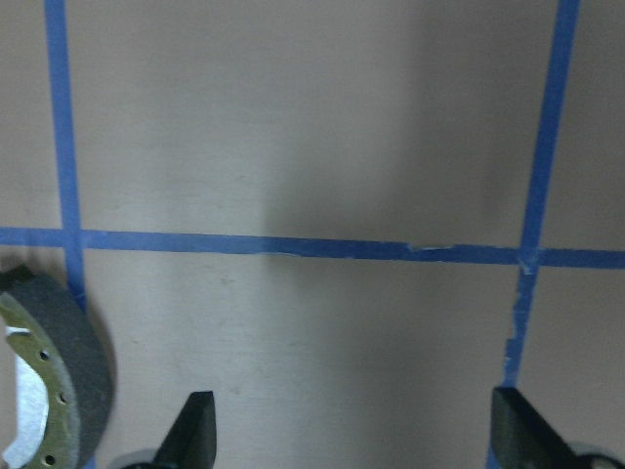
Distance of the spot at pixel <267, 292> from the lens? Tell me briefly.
24.6 cm or so.

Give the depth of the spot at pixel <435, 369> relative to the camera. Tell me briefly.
It's 25.4 cm away.

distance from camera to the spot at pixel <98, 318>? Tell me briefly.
About 25.1 cm from the camera.

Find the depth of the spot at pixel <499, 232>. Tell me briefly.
23.5 cm or so.

